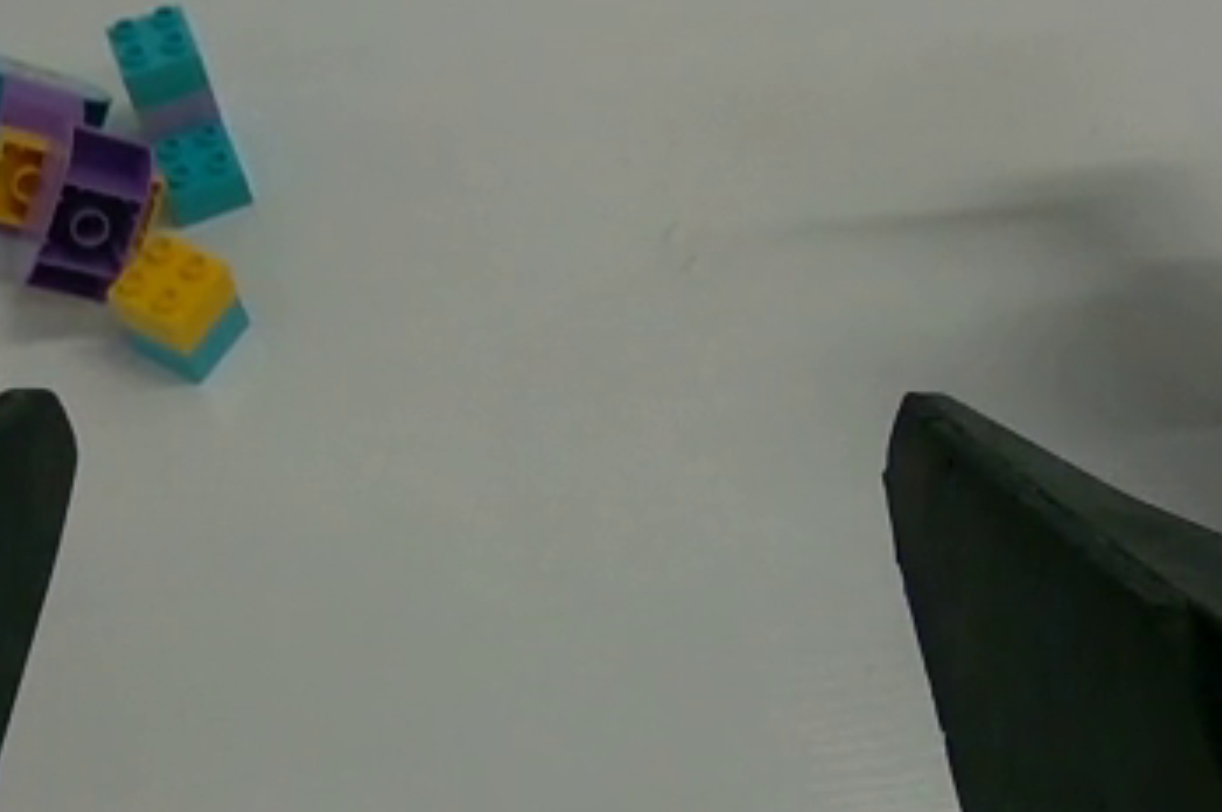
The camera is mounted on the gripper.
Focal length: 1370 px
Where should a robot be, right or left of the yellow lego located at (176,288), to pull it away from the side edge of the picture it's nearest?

right

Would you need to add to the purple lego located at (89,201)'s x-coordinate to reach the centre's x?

yes

